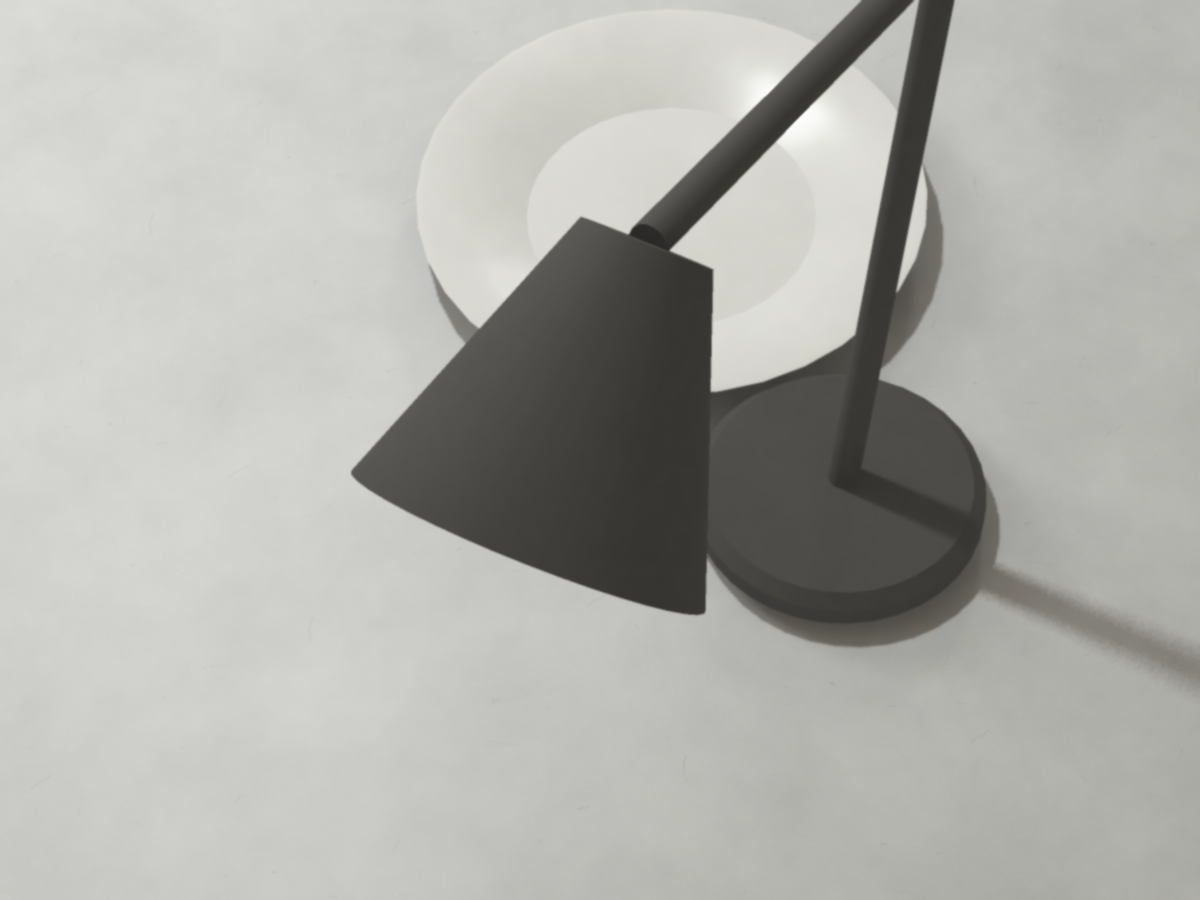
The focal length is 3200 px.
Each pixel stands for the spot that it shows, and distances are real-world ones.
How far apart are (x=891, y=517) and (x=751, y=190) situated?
18.2cm

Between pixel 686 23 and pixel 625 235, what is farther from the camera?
pixel 686 23

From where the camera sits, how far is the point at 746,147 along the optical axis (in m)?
0.928

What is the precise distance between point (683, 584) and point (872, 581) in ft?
1.015

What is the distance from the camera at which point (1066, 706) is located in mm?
1161

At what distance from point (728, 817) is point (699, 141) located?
31.9 centimetres

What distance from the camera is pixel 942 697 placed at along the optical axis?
3.819 feet

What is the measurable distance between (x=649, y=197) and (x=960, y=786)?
0.977 ft

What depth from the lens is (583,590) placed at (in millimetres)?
1196

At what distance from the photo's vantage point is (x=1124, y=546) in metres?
1.202

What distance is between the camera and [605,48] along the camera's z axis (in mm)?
1343

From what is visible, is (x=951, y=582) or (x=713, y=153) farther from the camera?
(x=951, y=582)

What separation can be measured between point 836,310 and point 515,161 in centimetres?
15.4

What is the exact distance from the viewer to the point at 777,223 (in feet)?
4.253

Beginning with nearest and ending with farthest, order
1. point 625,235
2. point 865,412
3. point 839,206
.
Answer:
point 625,235 < point 865,412 < point 839,206

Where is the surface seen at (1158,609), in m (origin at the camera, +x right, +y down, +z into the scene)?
(0.207, 0.059, 1.185)

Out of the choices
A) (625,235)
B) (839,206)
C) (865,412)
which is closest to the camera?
(625,235)

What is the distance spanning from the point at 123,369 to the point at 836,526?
29.2cm

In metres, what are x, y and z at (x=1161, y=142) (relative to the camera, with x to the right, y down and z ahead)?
(0.232, -0.127, 1.324)

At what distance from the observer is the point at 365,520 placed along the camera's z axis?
121.7 centimetres

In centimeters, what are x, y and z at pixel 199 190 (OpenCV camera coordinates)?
(-16.5, -10.7, 131.9)

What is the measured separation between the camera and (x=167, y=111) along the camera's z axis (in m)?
1.346
